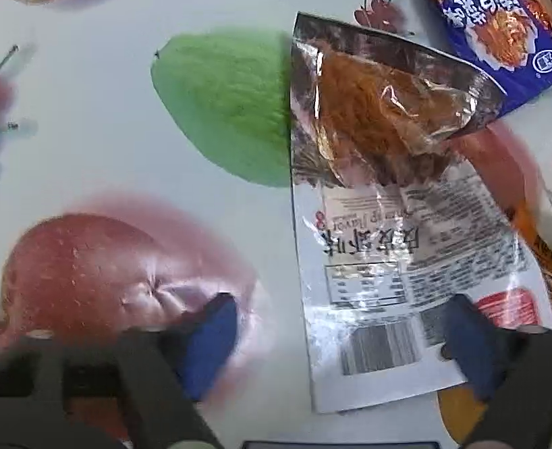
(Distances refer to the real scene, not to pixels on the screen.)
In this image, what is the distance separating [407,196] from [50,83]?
0.560 feet

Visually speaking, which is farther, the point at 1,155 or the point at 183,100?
the point at 183,100

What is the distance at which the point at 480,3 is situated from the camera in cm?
31.7

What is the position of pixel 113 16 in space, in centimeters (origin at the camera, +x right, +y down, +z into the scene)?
(-7.9, -9.5, 21.4)

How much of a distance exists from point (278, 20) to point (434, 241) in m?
0.141

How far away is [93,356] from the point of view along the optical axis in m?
0.089

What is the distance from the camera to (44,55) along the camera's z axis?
194 mm

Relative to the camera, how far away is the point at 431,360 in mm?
223

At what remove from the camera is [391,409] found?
213 millimetres

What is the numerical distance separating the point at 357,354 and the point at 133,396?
0.152 metres

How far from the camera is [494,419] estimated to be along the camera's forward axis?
2.62 inches

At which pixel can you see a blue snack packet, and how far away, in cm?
(478,19), 31.2 cm

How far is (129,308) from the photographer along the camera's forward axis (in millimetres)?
181

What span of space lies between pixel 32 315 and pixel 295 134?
5.55 inches

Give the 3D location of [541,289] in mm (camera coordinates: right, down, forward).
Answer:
(118, 31, 204)

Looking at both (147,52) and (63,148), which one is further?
(147,52)

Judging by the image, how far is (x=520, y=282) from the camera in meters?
0.202
